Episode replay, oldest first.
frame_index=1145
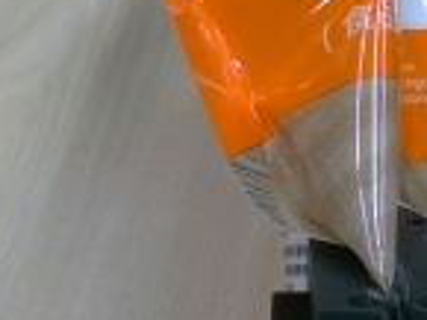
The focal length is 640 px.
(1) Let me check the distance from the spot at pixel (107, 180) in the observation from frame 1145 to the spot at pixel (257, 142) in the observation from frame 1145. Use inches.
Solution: 4.6
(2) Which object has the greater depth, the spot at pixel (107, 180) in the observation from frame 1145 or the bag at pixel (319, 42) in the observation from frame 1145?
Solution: spot at pixel (107, 180) in the observation from frame 1145
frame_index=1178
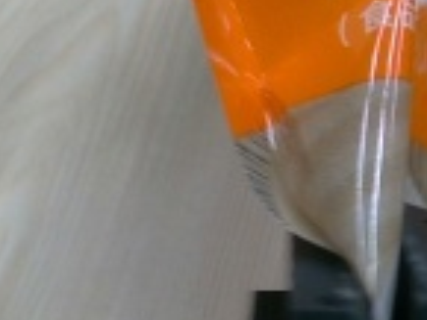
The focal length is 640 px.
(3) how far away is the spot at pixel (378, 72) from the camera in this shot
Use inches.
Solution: 3.9
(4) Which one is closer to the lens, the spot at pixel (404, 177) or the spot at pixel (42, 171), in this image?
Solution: spot at pixel (404, 177)
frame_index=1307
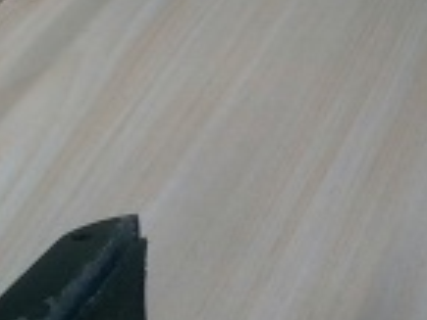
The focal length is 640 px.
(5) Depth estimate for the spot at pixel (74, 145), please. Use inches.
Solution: 7.5
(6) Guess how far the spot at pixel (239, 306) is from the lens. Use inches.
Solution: 6.2
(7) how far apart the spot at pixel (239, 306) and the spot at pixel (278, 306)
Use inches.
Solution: 0.4
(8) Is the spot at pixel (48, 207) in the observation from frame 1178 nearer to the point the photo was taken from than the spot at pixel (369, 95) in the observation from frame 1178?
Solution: No
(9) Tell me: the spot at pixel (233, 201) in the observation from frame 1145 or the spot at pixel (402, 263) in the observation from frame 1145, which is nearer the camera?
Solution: spot at pixel (402, 263) in the observation from frame 1145
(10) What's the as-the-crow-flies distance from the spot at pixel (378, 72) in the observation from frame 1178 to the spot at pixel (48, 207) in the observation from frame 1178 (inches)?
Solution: 6.1
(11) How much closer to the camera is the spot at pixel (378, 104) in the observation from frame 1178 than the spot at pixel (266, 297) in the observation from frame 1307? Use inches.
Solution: 2.5
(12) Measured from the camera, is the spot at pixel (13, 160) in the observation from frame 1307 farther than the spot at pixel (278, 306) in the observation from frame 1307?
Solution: Yes
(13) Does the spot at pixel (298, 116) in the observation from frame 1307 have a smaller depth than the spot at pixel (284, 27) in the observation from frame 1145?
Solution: No
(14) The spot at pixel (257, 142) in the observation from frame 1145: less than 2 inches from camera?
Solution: No
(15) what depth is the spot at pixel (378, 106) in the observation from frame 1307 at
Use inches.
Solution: 7.8
